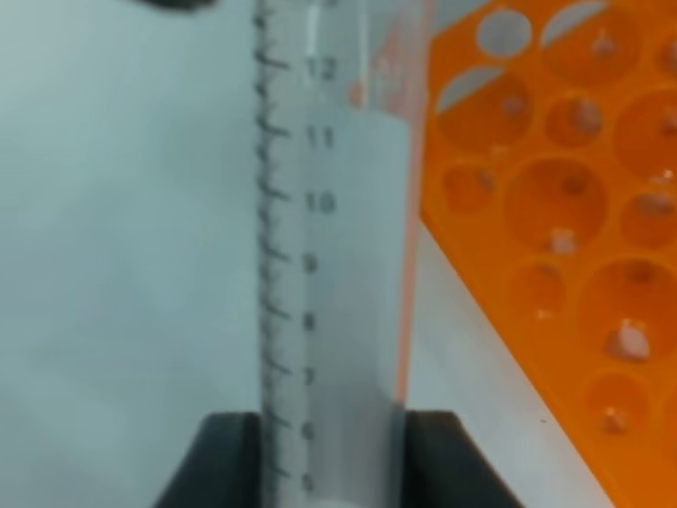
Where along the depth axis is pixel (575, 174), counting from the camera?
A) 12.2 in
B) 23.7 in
A)
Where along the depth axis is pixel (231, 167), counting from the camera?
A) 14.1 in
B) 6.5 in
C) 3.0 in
A)
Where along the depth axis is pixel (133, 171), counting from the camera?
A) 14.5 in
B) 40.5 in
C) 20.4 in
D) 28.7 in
A)
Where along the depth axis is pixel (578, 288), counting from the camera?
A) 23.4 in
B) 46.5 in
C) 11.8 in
C)
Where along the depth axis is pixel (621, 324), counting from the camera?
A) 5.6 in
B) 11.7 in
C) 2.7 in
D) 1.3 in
B)
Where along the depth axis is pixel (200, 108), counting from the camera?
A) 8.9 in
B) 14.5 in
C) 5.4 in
B)
